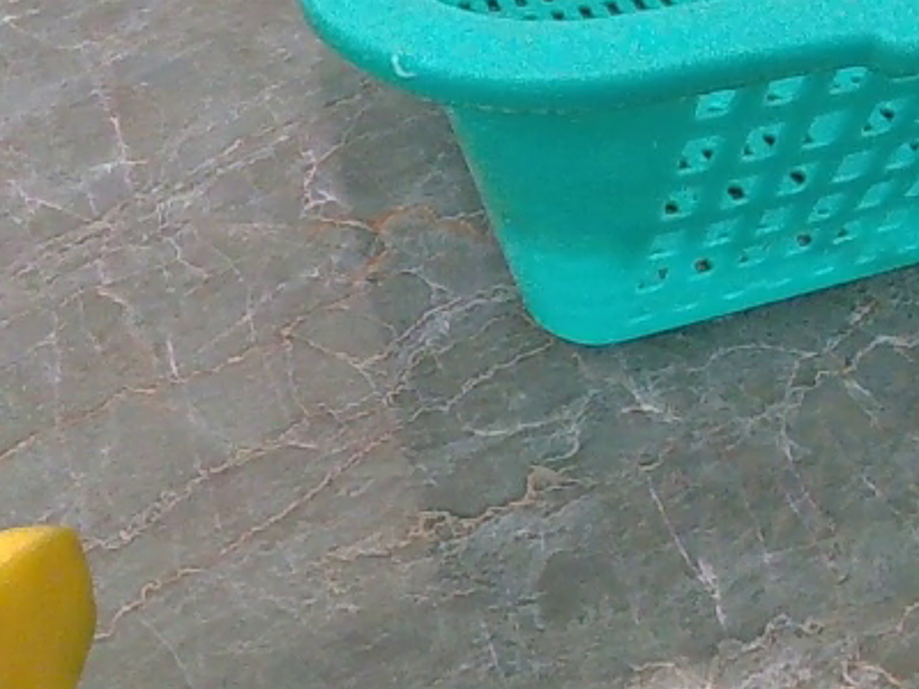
Relative to the gripper's current aim, how far over and up or down is the basket @ <710, 31>, in centimeters? Number only. Positive means left and down.
[-1.9, -4.8]

Please report the distance between the lens and the basket @ <710, 31>. Answer in centimeters. Number only.
10.1

